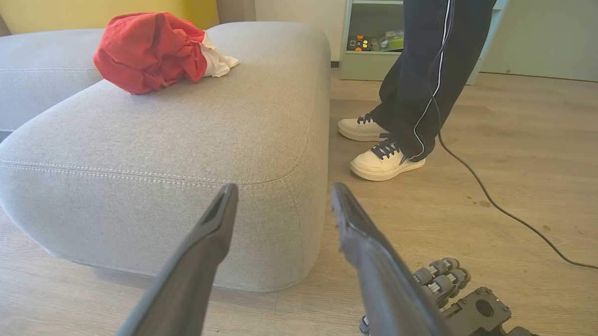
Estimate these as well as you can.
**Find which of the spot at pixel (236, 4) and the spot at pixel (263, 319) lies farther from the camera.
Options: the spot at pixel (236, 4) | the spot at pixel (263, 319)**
the spot at pixel (236, 4)

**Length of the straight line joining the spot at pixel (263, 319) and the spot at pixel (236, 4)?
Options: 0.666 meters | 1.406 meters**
1.406 meters

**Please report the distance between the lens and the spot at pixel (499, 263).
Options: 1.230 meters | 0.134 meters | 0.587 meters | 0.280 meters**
0.587 meters

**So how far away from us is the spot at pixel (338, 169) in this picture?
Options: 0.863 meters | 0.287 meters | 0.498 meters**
0.863 meters

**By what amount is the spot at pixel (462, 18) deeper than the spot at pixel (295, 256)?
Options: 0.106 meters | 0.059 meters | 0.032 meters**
0.106 meters

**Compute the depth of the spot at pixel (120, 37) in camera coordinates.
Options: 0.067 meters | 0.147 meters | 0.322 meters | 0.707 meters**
0.322 meters

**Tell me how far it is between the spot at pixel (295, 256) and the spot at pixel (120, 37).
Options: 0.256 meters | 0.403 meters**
0.403 meters

